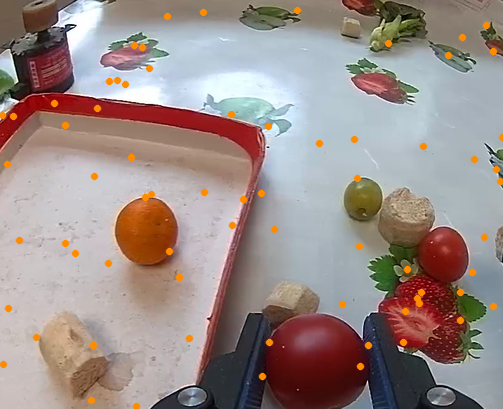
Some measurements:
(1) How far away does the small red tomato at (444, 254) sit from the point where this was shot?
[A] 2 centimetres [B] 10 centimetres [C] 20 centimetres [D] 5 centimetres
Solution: C
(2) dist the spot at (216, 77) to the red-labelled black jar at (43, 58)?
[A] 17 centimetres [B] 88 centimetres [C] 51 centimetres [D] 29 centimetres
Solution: A
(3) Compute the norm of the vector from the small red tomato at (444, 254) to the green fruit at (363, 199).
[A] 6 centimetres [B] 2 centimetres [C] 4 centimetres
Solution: A
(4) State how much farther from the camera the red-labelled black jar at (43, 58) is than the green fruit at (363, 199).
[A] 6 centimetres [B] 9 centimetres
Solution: A
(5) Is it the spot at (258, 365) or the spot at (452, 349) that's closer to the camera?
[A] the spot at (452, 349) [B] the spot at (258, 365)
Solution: B
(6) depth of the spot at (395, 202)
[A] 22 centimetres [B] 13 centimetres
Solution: A
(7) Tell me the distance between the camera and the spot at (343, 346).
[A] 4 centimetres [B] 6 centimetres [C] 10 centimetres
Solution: C
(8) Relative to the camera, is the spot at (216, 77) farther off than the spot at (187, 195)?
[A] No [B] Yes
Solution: B
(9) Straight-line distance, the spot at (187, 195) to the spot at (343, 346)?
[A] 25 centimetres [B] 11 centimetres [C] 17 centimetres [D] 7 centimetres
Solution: C
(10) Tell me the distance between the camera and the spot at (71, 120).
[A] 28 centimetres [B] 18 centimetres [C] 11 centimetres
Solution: A
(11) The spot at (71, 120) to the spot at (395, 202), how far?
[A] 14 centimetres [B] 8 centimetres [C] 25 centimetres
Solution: C
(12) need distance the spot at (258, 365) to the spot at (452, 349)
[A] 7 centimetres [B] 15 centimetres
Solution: B
